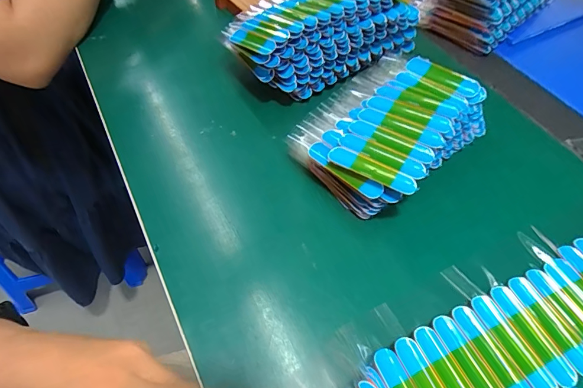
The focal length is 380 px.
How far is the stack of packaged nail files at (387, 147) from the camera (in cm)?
31.0
